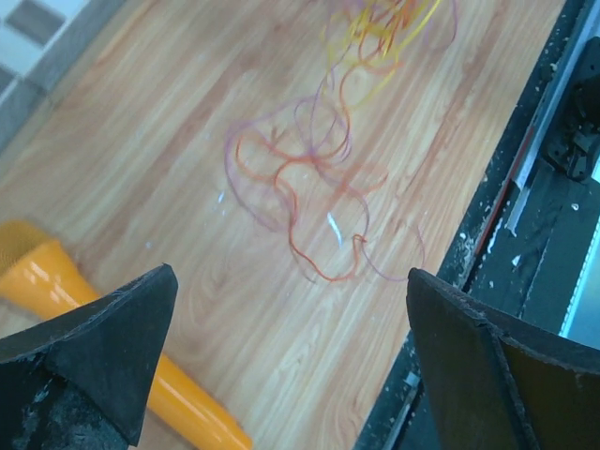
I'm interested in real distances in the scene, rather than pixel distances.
> Give me the direct distance from the spot at column 276, row 119 to the spot at column 340, row 103.
6.9 cm
> depth from camera for the spot at column 340, row 103
39.4 cm
> How far off is the spot at column 247, row 285 from whoever took this picture?
33.7 cm
> How much farther from the viewer is the spot at column 276, row 119 than the spot at column 60, row 203?
6.8 cm
> how far is it the spot at column 60, row 203 to the spot at column 147, row 371
23.5 cm
